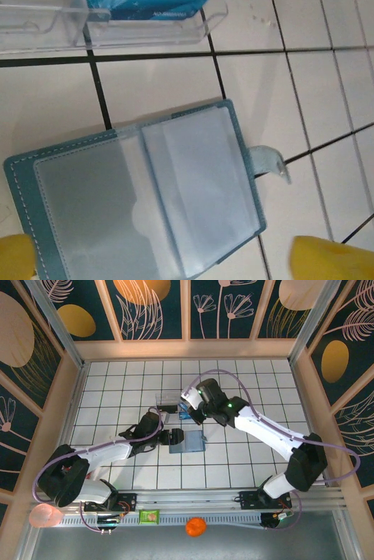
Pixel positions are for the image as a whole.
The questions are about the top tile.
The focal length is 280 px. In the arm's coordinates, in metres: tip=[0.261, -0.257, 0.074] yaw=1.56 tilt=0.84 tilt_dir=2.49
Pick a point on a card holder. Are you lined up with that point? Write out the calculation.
Card holder: at (143, 217)
Going straight down, the gripper lands at: (95, 231)
Gap right in the picture: about 0.027 m
Gap up in the picture: about 0.006 m
Picture right, in the arm's axes = (cos(yaw), sin(yaw)) = (cos(1.56), sin(1.56)) = (0.011, 1.000)
Picture up, in the arm's axes = (-sin(yaw), cos(yaw)) = (-1.000, 0.011)
Move = gap right * picture right + gap up * picture up = 0.027 * (0.011, 1.000) + 0.006 * (-1.000, 0.011) = (-0.006, 0.027) m
New position = tip + move = (0.261, -0.257) + (-0.006, 0.027) = (0.255, -0.230) m
Distance to move = sqrt((-0.006)^2 + 0.027^2) = 0.028 m
Lined up (within 0.02 m)? 0.028 >= 0.02, so no
